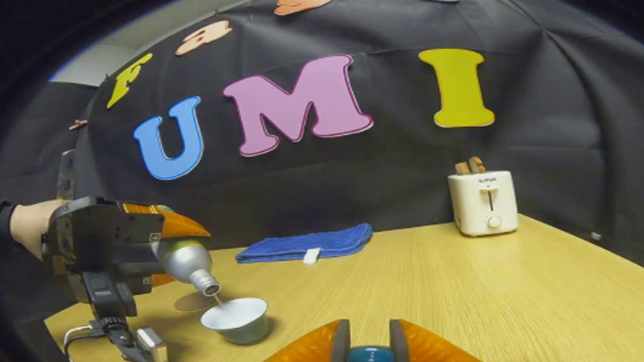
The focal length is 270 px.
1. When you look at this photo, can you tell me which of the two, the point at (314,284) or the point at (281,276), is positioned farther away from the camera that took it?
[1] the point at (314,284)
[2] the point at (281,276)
[2] the point at (281,276)
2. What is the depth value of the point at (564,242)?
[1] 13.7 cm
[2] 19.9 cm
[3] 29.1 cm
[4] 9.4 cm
[3] 29.1 cm
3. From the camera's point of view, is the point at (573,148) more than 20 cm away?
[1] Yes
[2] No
[1] Yes
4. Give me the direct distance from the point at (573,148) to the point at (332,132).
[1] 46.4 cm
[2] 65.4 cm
[2] 65.4 cm
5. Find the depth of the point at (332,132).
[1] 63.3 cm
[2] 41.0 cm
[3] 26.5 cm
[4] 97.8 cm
[1] 63.3 cm
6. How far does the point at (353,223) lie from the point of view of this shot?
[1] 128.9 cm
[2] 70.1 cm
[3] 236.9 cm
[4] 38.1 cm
[2] 70.1 cm
